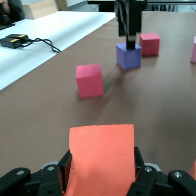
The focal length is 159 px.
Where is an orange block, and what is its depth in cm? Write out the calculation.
Pixel: (101, 157)
Edge pixels: (71, 160), (134, 160)
Apparent size = 134 - 71 = 63 px
True size ~ 5.1 cm
Distance = focal length * true size / apparent size = 159 * 5.1 / 63 = 12.9 cm
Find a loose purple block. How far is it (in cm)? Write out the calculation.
Pixel: (129, 56)
Edge pixels: (116, 56), (141, 56)
Apparent size = 141 - 116 = 25 px
True size ~ 7.9 cm
Distance = focal length * true size / apparent size = 159 * 7.9 / 25 = 50.2 cm
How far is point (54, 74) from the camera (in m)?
0.50
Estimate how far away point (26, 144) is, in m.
0.30
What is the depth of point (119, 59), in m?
0.50
